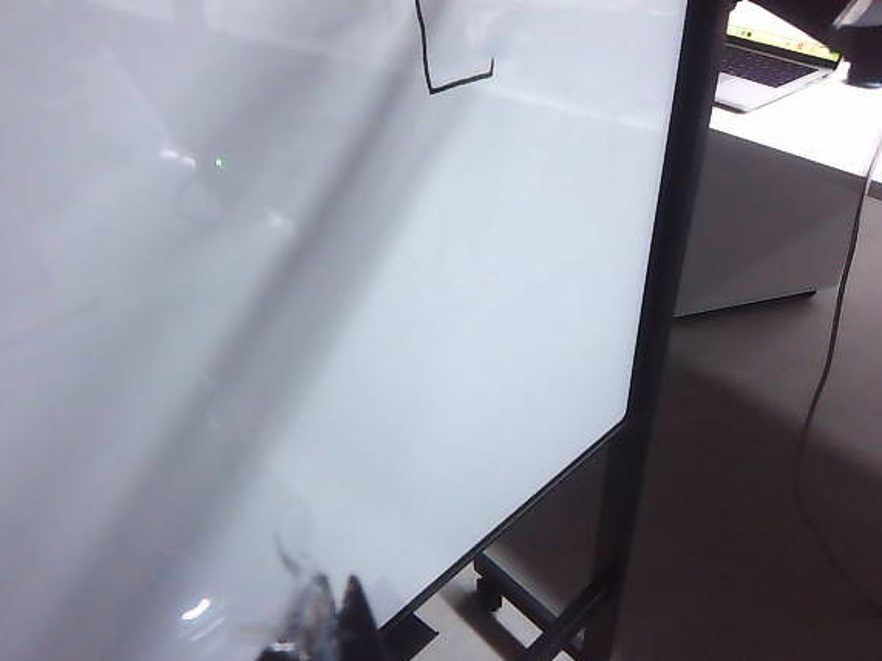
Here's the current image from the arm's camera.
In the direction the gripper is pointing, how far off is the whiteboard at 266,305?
25.3 cm.
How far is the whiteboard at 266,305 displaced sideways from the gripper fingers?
Left: 6.2 cm.
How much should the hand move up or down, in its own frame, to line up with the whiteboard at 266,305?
Down: 8.6 cm.
